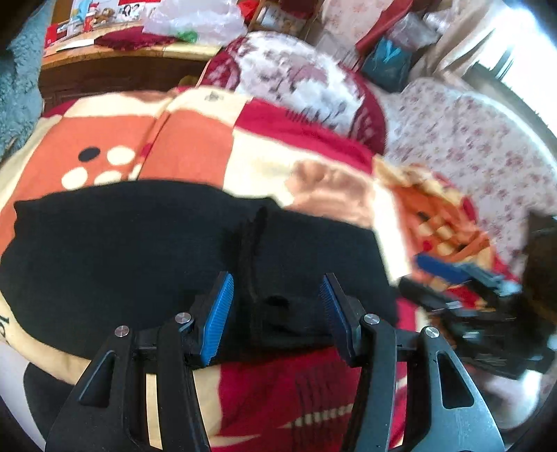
The image puts the surface at (283, 399) at a depth of 14 centimetres.
The patterned blanket seen at (195, 145) is at a depth of 22 centimetres.
From the lens, the surface at (105, 192) is about 12 centimetres away.
In the depth comparison of the surface at (240, 211) and the surface at (437, 255), the closer one is the surface at (240, 211).
